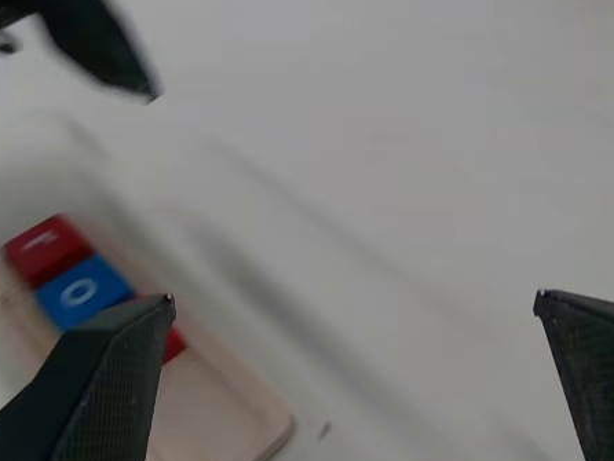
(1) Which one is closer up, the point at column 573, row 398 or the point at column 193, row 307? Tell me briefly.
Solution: Looks like the point at column 573, row 398.
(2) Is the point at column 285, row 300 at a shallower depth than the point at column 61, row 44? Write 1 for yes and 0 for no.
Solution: 0
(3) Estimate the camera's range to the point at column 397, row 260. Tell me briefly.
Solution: The point at column 397, row 260 sits about 9.4 inches away.
